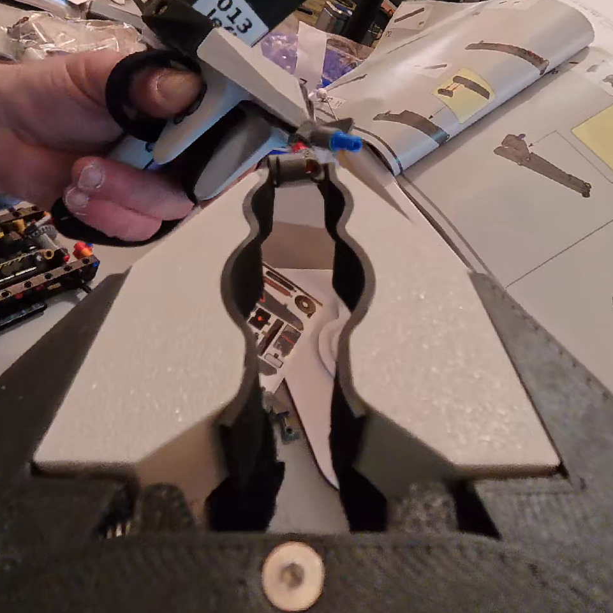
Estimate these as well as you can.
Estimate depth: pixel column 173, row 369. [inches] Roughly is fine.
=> approximately 3 in
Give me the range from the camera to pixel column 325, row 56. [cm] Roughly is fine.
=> approximately 62 cm
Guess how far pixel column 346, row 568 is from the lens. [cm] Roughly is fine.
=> approximately 6 cm
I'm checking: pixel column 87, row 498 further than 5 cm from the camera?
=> yes
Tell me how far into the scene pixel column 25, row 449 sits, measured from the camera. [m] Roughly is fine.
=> approximately 0.07 m
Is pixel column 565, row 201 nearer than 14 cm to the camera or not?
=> no
